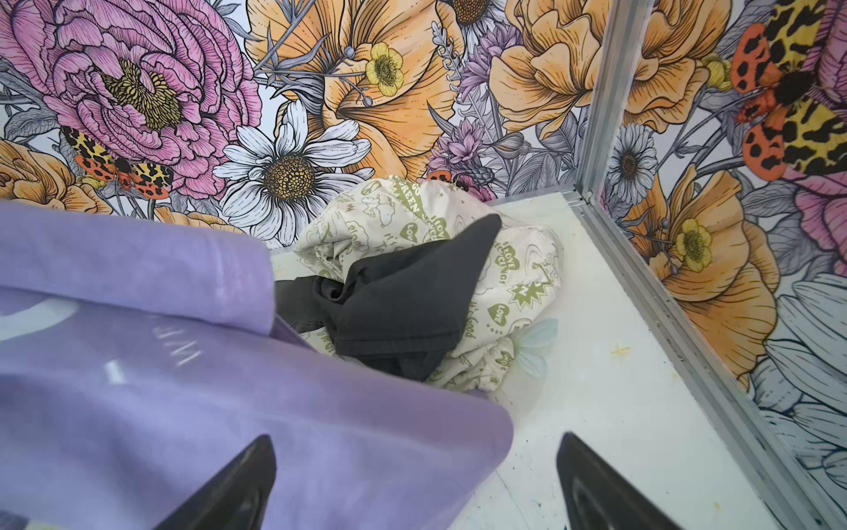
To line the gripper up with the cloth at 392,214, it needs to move 2.3 cm left.
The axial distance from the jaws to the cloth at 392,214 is 29.3 cm.
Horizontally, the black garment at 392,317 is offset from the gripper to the left.
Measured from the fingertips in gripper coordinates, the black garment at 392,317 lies 2.3 cm left, 10.2 cm down and 22.5 cm forward.
